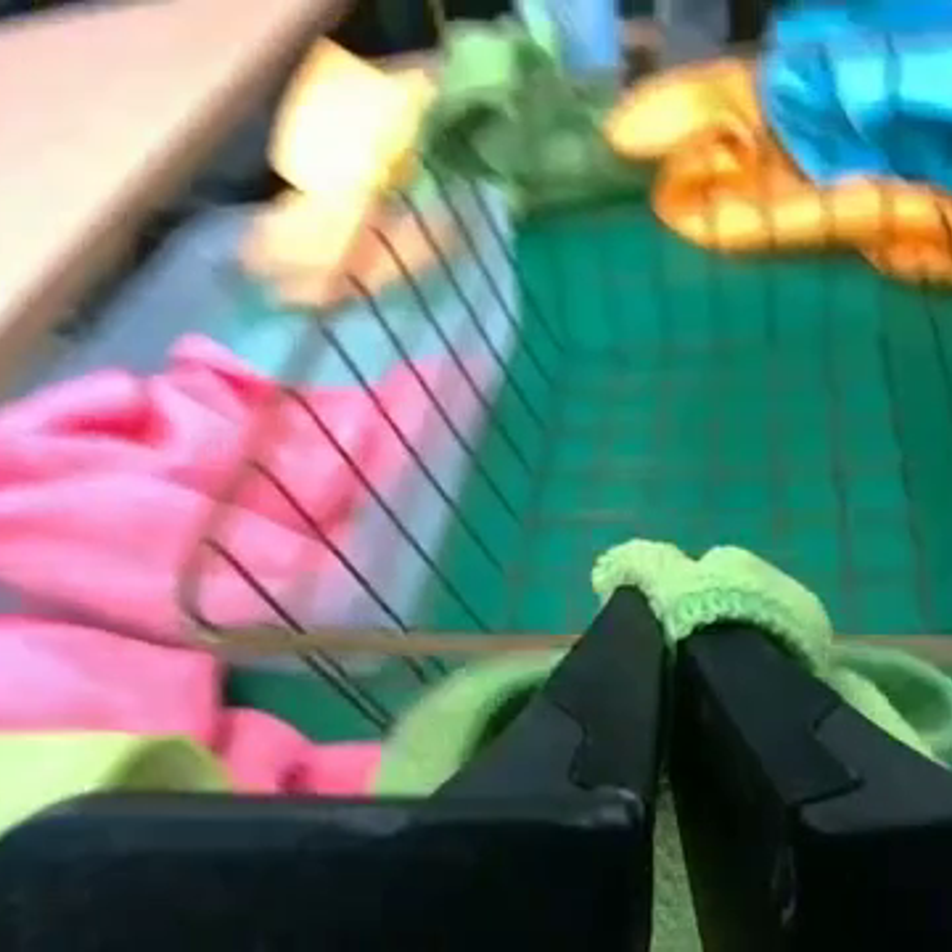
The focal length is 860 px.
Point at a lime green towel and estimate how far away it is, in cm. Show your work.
Location: (511, 128)
Endpoints: (439, 79), (646, 180)
Apparent size = √((646 - 439)² + (180 - 79)²) = 230 px
Actual size ≈ 13.3 cm
Depth = focal length · actual size / apparent size = 860 · 13.3 / 230 = 49.7 cm
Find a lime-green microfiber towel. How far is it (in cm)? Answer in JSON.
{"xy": [723, 585], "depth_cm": 9.8}
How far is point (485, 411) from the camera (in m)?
0.41
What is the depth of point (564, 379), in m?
0.42
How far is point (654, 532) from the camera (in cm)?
34.1
